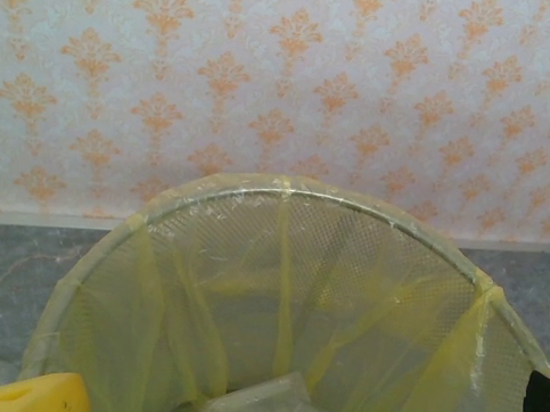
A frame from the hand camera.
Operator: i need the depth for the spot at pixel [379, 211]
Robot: 0.307m
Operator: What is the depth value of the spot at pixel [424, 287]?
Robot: 0.305m
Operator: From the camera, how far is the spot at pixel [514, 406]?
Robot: 0.245m
